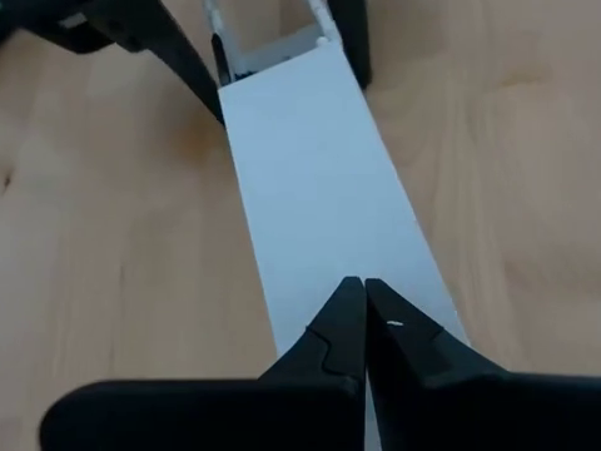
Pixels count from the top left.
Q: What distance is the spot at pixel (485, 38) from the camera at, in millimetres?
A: 197 mm
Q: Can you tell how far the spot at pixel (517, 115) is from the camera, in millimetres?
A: 176 mm
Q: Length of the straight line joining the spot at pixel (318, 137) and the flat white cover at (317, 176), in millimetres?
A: 16 mm
